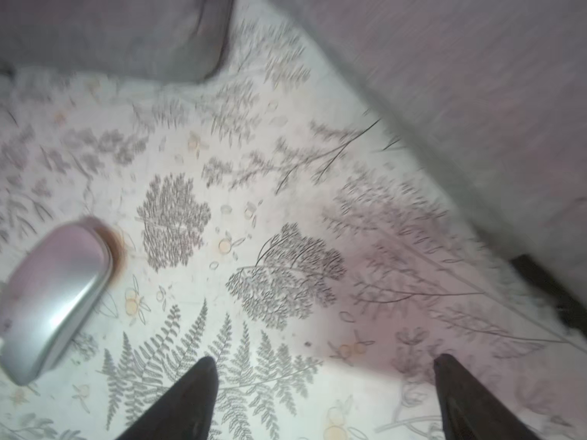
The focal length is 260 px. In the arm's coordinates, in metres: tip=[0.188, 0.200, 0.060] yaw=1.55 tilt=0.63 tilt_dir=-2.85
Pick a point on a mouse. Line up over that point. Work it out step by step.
Mouse: at (48, 296)
Spot straight below the gripper: (346, 337)
Offset right in the image ≈ -0.191 m
Offset up in the image ≈ 0.017 m
Image right, in the arm's axes = (cos(yaw), sin(yaw)) = (cos(1.55), sin(1.55)) = (0.021, 1.000)
Image up, in the arm's axes = (-sin(yaw), cos(yaw)) = (-1.000, 0.021)
Move = offset right * image right + offset up * image up = -0.191 * (0.021, 1.000) + 0.017 * (-1.000, 0.021) = (-0.021, -0.191) m
Goal = tip + move = (0.188, 0.200) + (-0.021, -0.191) = (0.167, 0.009) m
Length of the move = sqrt((-0.021)^2 + (-0.191)^2) = 0.192 m
Already lined up (within 0.02 m)? 0.192 >= 0.02, so no
